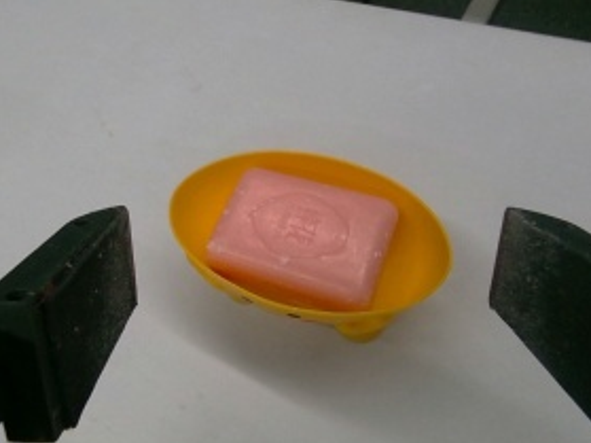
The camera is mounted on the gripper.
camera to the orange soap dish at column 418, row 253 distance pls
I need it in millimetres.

~202 mm

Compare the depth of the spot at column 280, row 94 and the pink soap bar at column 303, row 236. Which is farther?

the spot at column 280, row 94

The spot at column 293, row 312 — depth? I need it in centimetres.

~18.3 cm

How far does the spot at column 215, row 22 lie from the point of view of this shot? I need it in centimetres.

~37.1 cm

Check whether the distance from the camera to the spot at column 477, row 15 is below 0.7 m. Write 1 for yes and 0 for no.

0

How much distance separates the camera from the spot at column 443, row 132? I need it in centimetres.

~28.6 cm

